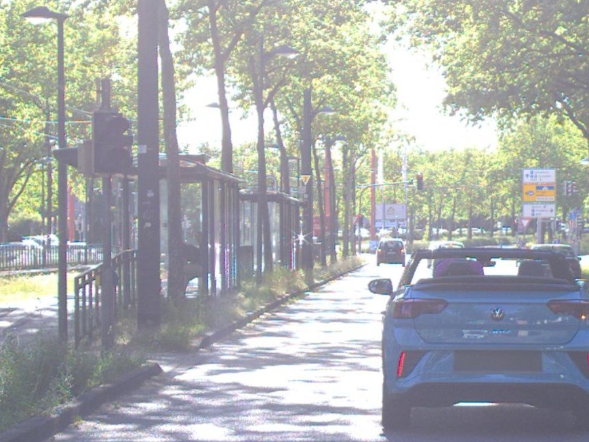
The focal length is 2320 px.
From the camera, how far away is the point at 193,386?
23536mm

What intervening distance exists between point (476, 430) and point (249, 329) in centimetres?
1803

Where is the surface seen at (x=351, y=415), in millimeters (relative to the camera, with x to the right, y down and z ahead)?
(487, 1652, 19803)

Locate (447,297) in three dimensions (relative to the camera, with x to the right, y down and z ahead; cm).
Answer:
(115, 57, 1743)

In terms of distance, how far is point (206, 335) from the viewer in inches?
1222

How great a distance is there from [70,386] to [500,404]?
13.7 ft

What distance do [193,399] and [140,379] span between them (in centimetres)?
113

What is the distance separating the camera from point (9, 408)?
17.5 meters

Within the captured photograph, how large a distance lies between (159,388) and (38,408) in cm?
569

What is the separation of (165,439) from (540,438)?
2.83 m

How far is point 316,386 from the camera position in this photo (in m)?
23.8

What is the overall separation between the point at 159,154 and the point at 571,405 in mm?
16590

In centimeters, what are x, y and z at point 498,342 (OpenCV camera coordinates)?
(153, 90, 1732)

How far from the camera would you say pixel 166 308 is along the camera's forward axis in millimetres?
33815

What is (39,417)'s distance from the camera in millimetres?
17286

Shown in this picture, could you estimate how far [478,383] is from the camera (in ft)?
56.7

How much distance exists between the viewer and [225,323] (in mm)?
34613

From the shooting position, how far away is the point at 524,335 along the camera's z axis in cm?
1731
